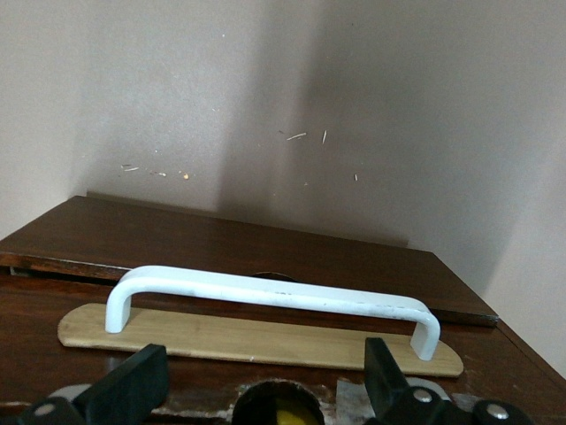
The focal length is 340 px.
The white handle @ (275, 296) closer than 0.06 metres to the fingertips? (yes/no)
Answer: Yes
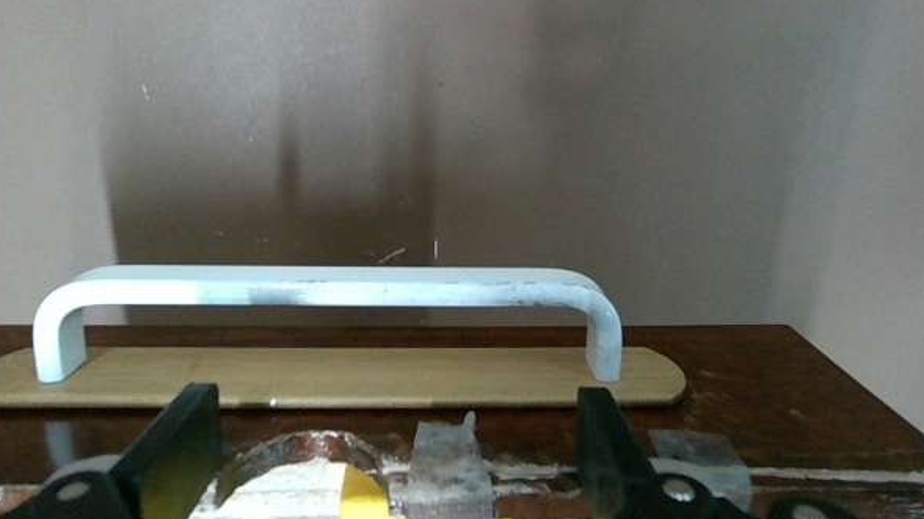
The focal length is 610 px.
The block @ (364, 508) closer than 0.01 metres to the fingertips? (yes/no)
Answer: No
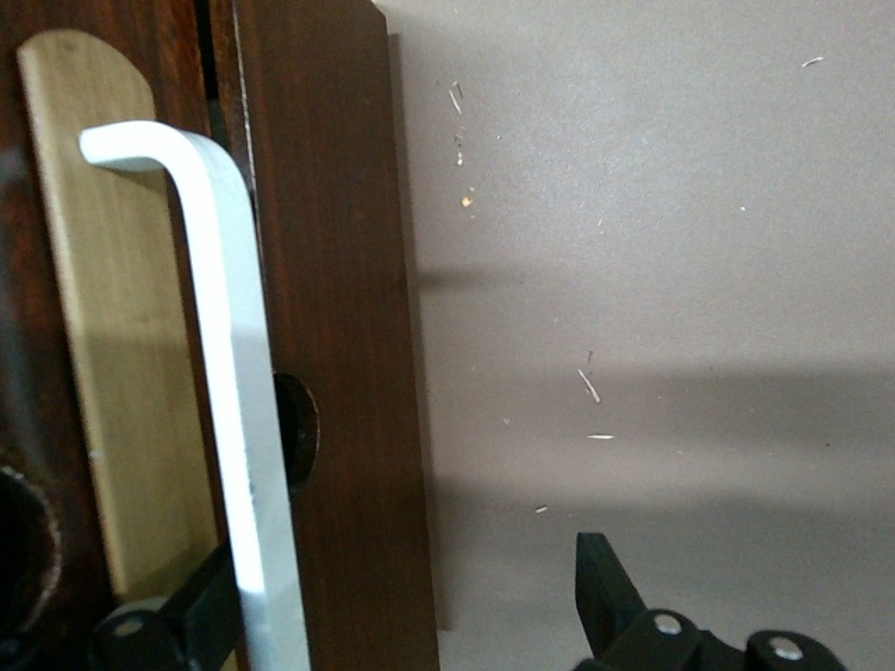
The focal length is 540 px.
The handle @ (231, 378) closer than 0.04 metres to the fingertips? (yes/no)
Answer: No
